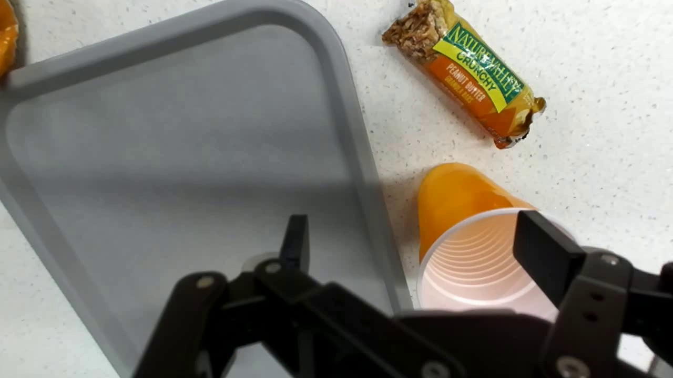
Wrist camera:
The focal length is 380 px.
depth from camera for the cup at (x=457, y=194)
Use a full sentence.
The camera is separated from the cup at (x=457, y=194) by 245 mm.
Answer this for the image: the surface at (x=136, y=292) closer to the camera than the grey tray at (x=210, y=132)?
No
What's the depth to the surface at (x=246, y=287)? Use a full sentence.
Measured from the camera, the surface at (x=246, y=287) is 111 mm away.
For this image, is the camera closer to the surface at (x=148, y=133) or not, when compared with the surface at (x=333, y=294)?
No
I want the one farther from the camera, the surface at (x=460, y=252) or the surface at (x=582, y=209). Use a full sentence.
Looking at the surface at (x=460, y=252) and the surface at (x=582, y=209), the one further back is the surface at (x=582, y=209).
How far would I have to move to get from the wrapper at (x=468, y=73) to the grey tray at (x=210, y=132) in a straight line? Use a full sentence.
The wrapper at (x=468, y=73) and the grey tray at (x=210, y=132) sit about 196 mm from each other.
Estimate how far from the lens the wrapper at (x=468, y=73) is. Use a full sentence.
Seen from the camera, the wrapper at (x=468, y=73) lies at a depth of 255 mm.
